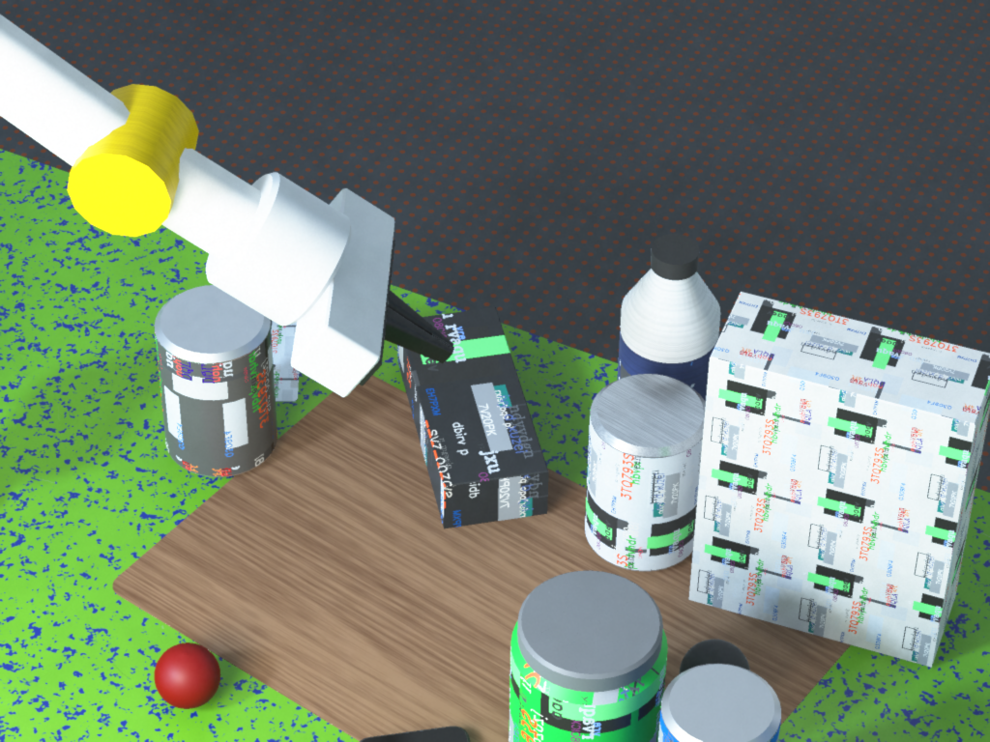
[INFO] distance camera to pixel [54, 662]: 1.68 m
[INFO] spatial distance the can at [644, 471] to the box at [476, 424]: 0.15 m
[INFO] d_depth(the box at [476, 424], the jar at [587, 662]): 0.26 m
[INFO] the can at [644, 471] camera depth: 1.67 m
[INFO] pixel [986, 461] z distance from camera: 2.92 m
[INFO] measured depth of pixel [666, 429]: 1.68 m
[INFO] measured depth of pixel [906, 118]: 3.35 m
